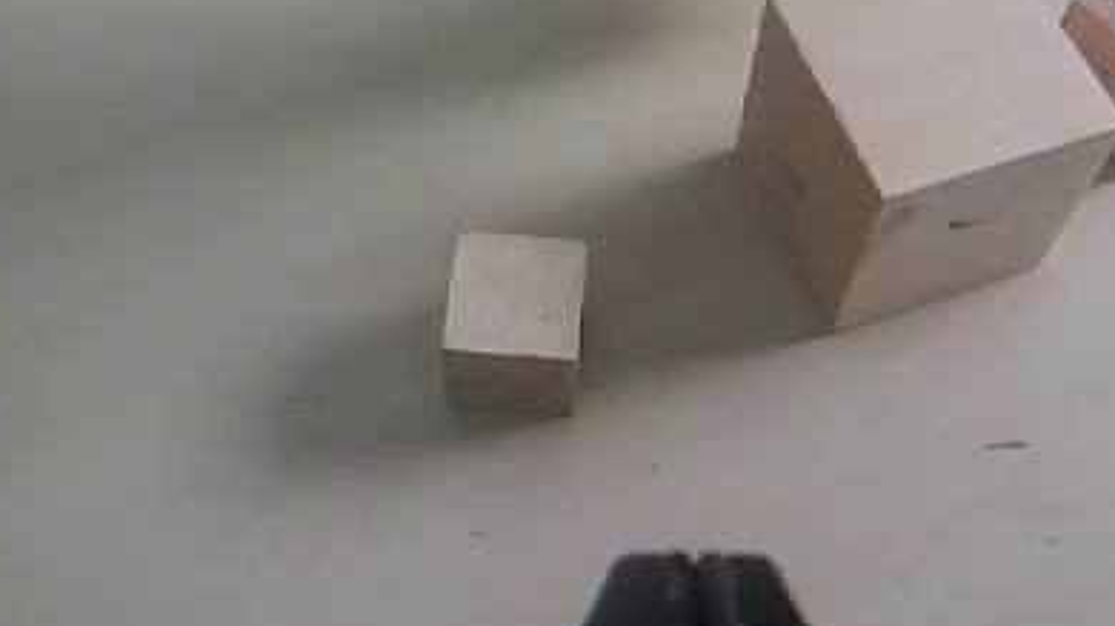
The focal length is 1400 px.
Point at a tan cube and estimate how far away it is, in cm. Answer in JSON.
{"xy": [930, 132], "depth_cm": 39.5}
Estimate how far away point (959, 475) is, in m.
0.430
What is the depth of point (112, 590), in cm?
38.9
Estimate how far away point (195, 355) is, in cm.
42.7
